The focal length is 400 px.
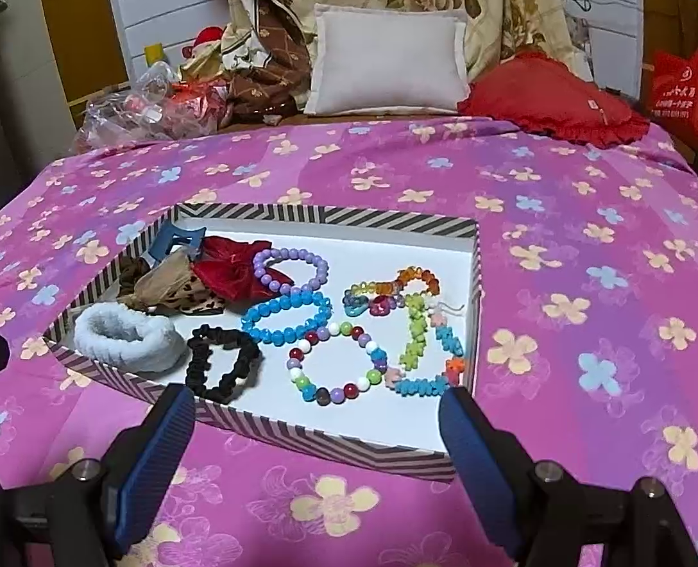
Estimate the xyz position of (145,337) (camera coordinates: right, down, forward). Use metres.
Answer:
(-0.140, 0.037, 0.245)

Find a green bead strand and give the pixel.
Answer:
(414, 335)

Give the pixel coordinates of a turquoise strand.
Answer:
(427, 385)

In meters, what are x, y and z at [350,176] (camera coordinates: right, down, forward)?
(0.003, -0.143, 0.512)

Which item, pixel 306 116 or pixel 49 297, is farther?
pixel 306 116

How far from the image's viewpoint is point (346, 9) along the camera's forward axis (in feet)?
2.960

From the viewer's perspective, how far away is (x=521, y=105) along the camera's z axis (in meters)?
0.667

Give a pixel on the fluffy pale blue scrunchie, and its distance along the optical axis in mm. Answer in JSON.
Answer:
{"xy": [125, 335], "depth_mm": 257}

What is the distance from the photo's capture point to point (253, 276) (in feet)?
1.054

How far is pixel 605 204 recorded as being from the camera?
1.376 feet

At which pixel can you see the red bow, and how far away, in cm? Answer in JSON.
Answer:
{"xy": [228, 267], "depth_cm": 31.4}

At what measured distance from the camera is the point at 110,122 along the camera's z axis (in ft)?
2.575

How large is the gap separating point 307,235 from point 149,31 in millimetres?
1176

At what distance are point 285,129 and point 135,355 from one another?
1.971 feet

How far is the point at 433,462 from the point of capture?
18.0 centimetres

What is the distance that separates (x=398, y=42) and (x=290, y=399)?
940mm

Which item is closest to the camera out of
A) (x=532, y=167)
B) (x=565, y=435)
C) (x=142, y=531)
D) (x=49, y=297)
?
(x=142, y=531)

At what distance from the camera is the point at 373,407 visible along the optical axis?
9.36 inches

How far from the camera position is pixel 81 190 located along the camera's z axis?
61.7 cm

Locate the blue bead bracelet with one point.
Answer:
(285, 319)

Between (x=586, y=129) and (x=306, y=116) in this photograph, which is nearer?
(x=586, y=129)

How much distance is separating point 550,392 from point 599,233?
237 millimetres

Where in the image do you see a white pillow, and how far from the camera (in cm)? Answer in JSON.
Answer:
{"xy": [387, 59], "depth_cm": 85.5}
